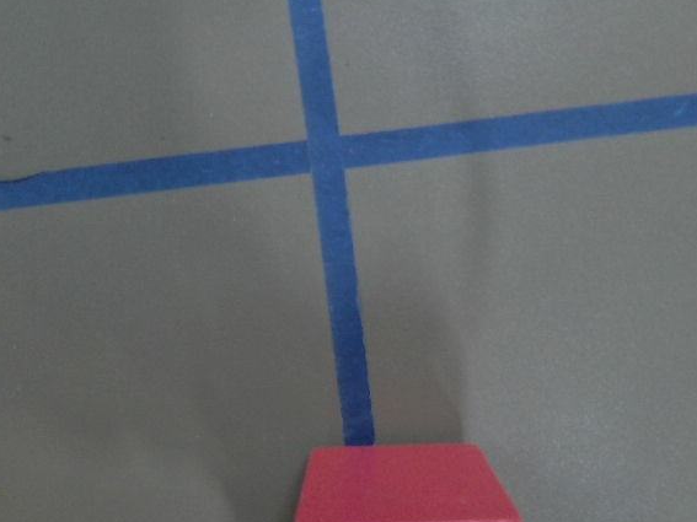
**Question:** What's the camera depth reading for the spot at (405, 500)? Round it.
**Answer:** 14 centimeters

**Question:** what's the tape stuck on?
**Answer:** a plain grey surface

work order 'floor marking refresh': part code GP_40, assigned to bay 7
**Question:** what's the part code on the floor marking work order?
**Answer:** GP_40

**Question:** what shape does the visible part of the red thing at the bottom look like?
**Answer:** a trapezoid

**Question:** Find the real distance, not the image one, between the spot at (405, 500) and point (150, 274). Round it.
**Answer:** 10 centimeters

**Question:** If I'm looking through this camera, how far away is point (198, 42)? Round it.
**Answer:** 17 centimeters

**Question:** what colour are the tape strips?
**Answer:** the tape strips are blue.

